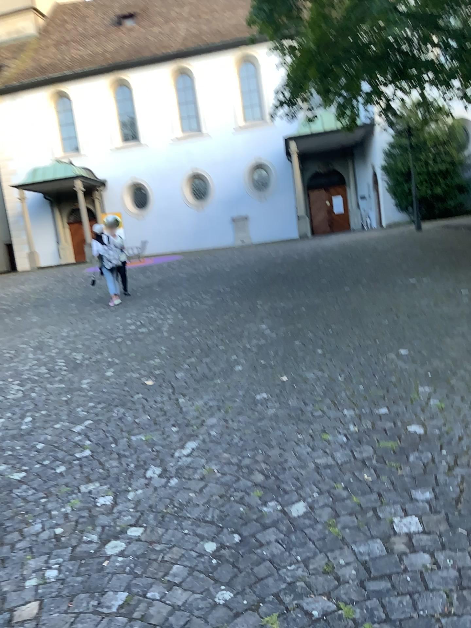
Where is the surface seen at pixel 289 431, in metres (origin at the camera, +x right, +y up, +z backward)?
(0.33, -0.74, -3.10)

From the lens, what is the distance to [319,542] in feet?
6.80

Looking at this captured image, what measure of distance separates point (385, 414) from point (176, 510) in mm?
1355

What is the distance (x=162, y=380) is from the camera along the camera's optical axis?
177 inches

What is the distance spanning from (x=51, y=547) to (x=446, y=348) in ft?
10.3

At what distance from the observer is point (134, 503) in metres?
2.60

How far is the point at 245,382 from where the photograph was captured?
4.11m

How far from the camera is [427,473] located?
2406 millimetres

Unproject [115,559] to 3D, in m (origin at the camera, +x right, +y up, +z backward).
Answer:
(-0.50, -1.05, -2.18)

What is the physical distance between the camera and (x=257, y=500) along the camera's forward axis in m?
2.44

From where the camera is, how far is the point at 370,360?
4113 mm

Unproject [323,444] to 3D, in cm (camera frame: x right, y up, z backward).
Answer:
(49, -75, -287)

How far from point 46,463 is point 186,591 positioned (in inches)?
64.1

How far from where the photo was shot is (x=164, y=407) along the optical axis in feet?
12.7

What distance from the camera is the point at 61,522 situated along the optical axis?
2.53 metres

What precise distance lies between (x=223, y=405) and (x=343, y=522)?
167 cm

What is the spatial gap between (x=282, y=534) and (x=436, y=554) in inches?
23.6
